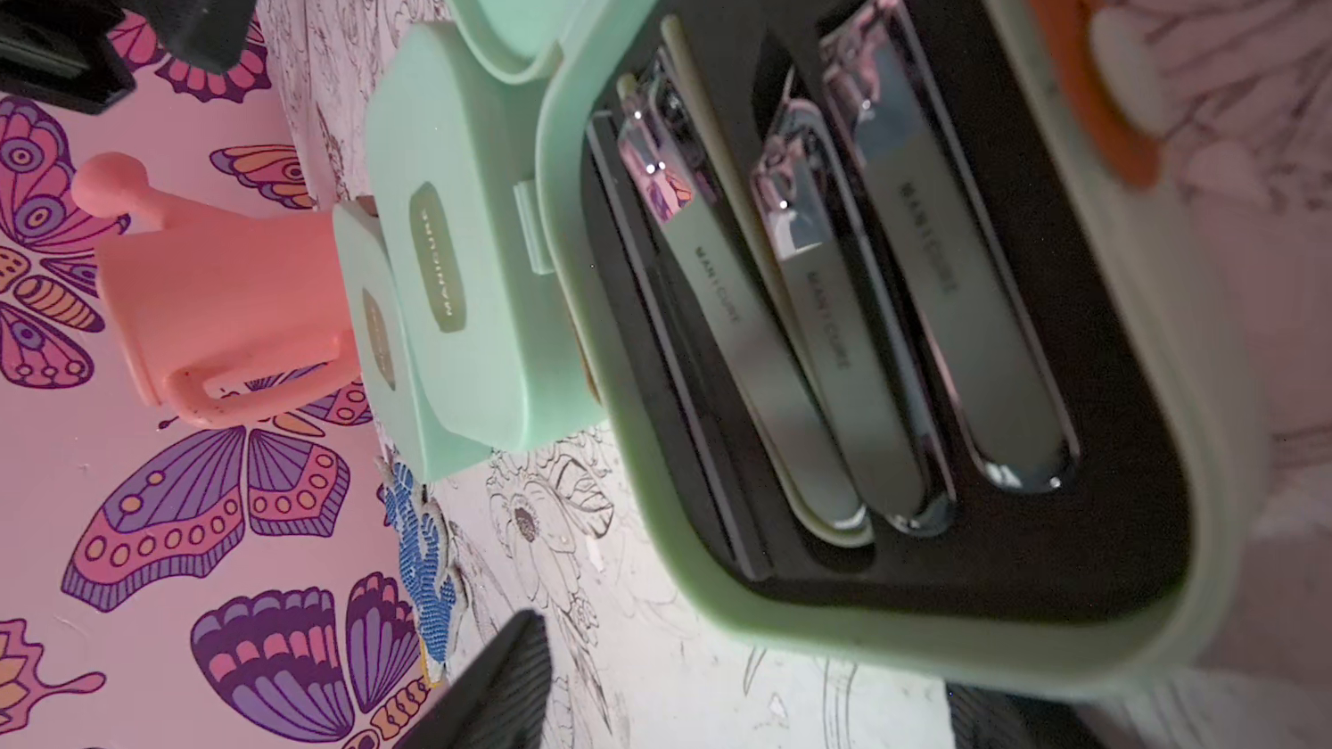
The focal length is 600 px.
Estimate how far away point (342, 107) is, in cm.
35.0
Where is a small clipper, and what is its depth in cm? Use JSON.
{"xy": [890, 115], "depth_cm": 7.0}
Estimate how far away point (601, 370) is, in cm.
13.2
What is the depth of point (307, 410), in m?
0.543
